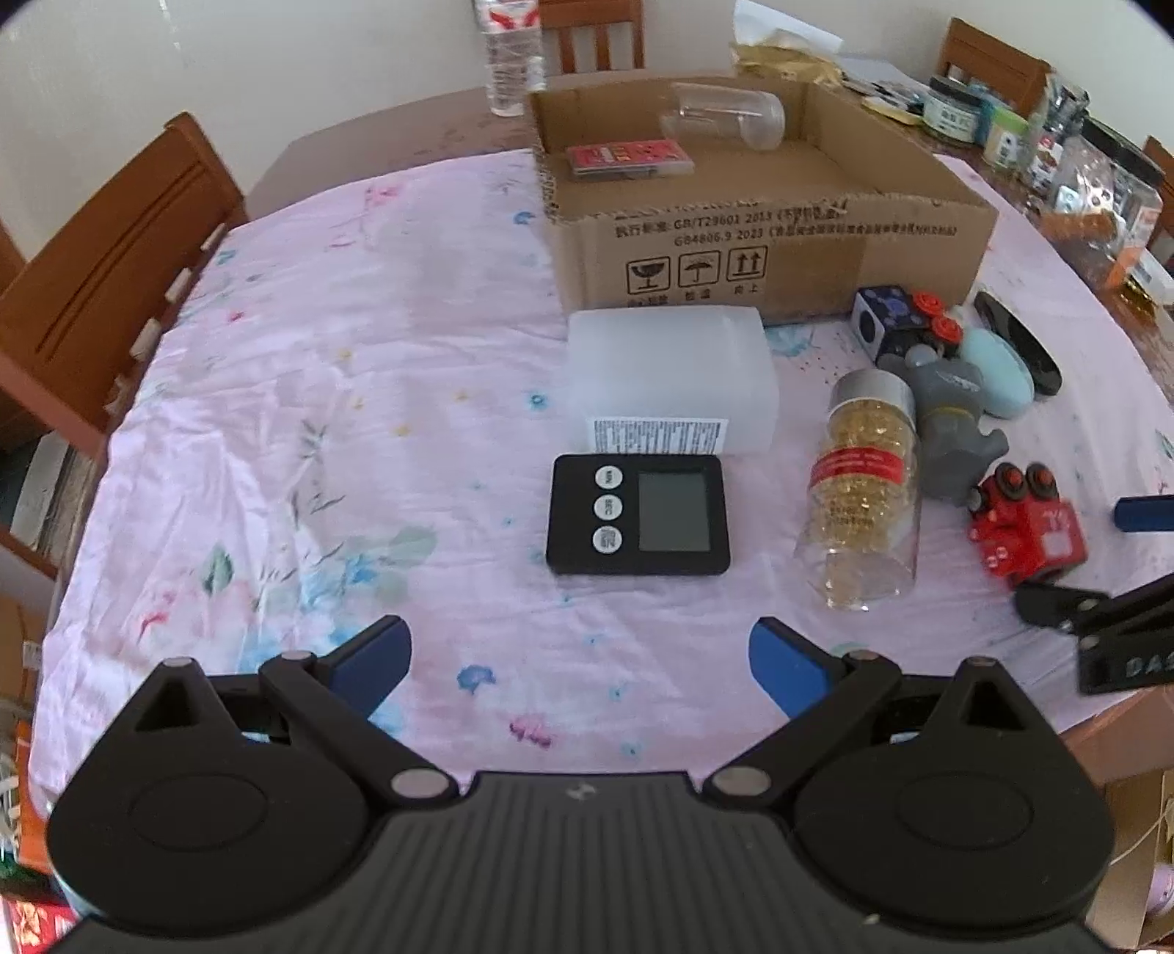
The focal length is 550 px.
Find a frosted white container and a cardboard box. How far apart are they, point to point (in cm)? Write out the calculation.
Frosted white container: at (674, 379), depth ≈ 20.2 cm
Cardboard box: at (850, 203), depth ≈ 20.5 cm
Offset in the image plane ≈ 12.7 cm
Depth offset = 20.5 − 20.2 = 0.3 cm
Total distance = √(offset in the image plane² + depth offset²) = √(12.7² + 0.3²) = 12.7 cm
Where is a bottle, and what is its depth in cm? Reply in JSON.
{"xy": [515, 71], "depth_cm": 44.1}
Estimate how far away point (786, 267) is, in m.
0.235
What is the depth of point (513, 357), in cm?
27.0
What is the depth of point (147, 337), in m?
0.401
